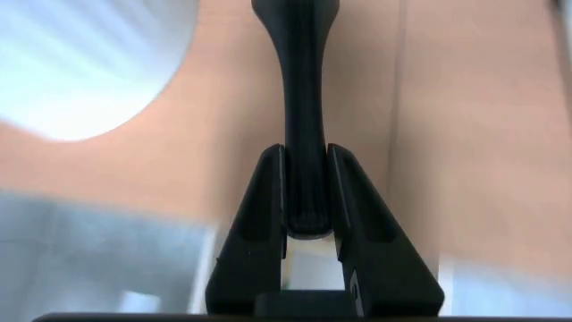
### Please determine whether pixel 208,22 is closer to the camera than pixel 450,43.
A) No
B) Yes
A)

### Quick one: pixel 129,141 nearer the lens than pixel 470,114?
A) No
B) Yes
A)

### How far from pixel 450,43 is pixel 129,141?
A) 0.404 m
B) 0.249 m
B)

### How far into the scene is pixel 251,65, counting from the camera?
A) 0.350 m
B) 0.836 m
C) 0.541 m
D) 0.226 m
D)

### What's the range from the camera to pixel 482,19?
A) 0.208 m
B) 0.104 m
A)

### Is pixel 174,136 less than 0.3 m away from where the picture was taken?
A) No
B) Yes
B)

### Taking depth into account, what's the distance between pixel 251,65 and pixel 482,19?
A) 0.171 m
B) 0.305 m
A)

